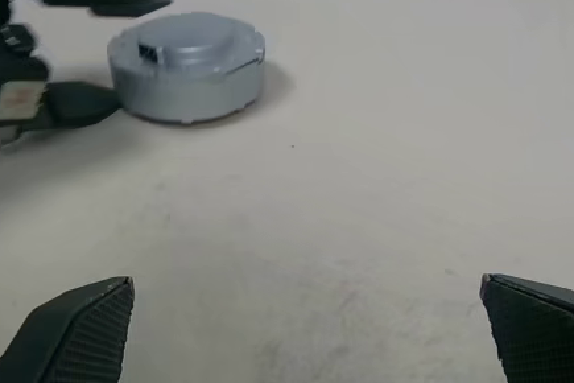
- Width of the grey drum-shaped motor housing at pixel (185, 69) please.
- approximately 0.085 metres
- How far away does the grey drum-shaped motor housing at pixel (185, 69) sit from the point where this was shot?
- approximately 0.282 metres
